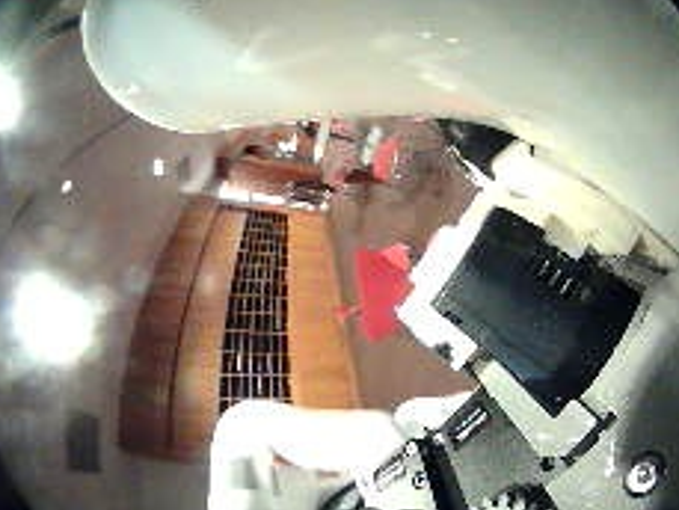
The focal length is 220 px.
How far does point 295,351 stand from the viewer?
111.88 inches

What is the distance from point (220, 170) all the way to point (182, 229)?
197.5 cm

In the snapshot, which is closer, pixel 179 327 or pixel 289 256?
pixel 179 327

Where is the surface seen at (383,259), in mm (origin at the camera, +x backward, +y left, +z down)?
(-1204, -240, 23)

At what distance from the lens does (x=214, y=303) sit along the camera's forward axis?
9.644 ft

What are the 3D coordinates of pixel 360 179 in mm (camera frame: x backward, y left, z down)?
(-1703, -153, -589)

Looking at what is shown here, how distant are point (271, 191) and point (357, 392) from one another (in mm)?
4210

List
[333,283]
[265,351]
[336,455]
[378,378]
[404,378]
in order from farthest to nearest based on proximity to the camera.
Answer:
[333,283]
[265,351]
[378,378]
[404,378]
[336,455]

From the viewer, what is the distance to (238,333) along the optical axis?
9.225 ft

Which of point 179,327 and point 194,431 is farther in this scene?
point 179,327

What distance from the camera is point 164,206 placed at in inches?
121.42

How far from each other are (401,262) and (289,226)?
3267 millimetres

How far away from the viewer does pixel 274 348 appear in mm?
2828

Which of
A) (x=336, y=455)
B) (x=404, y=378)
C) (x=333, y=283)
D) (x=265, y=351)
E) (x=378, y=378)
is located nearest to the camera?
(x=336, y=455)

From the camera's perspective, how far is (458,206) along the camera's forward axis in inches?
57.65

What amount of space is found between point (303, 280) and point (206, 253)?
1672 millimetres

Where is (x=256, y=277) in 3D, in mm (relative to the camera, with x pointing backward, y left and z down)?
(-3458, 1310, 336)

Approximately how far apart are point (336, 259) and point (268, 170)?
2810 mm

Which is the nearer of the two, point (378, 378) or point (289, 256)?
point (378, 378)

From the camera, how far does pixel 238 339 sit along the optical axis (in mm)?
2751

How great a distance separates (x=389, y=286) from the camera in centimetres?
113.2

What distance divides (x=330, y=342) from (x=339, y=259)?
140.6cm

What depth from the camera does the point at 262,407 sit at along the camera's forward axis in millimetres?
251
